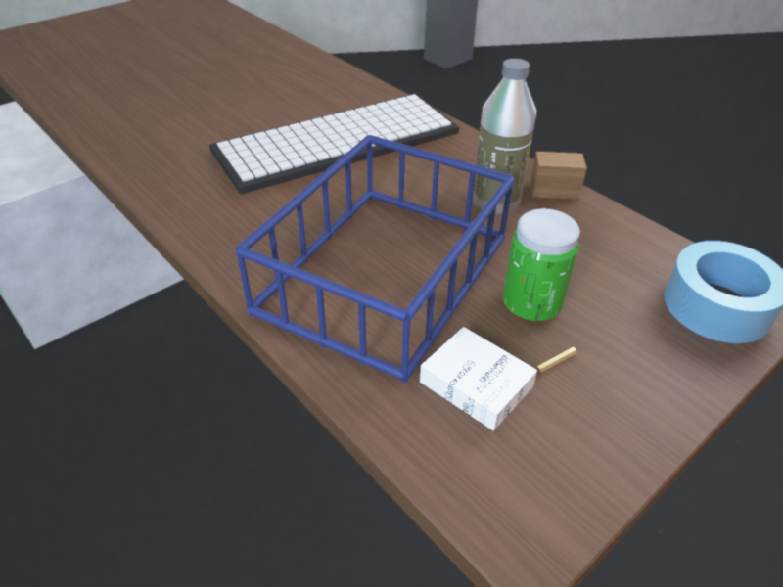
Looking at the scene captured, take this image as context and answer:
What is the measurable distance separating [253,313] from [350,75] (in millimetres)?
625

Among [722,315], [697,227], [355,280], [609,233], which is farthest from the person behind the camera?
[697,227]

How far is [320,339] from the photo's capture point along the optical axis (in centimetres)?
66.6

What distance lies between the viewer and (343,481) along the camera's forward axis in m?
1.324

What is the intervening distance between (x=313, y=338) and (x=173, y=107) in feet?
1.963

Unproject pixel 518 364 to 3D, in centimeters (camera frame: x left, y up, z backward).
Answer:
(-12.3, -6.9, -62.4)

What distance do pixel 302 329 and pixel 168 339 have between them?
3.433ft

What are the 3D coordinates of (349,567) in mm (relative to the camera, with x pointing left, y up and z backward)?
(77, -510, -1194)

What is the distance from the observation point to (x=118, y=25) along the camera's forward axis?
1.319 m

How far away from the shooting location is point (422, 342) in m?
0.664

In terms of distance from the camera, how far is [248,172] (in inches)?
34.93

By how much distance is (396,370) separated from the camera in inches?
25.04

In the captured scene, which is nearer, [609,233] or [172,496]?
[609,233]

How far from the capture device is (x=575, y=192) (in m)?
0.871

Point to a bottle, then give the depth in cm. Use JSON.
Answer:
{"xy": [505, 135], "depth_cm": 77.5}

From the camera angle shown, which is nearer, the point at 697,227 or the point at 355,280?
the point at 355,280

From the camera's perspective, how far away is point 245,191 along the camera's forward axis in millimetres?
876

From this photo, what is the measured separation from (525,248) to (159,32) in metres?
1.005
